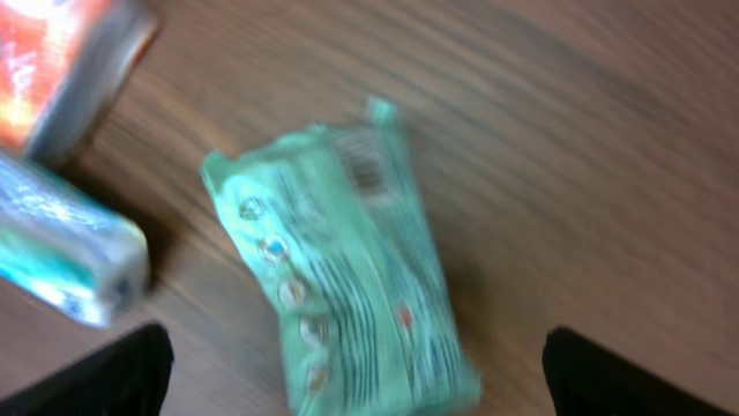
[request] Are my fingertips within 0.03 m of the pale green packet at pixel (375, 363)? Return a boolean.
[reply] false
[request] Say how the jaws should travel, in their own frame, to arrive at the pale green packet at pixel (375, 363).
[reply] right 0.004 m, down 0.042 m, forward 0.033 m
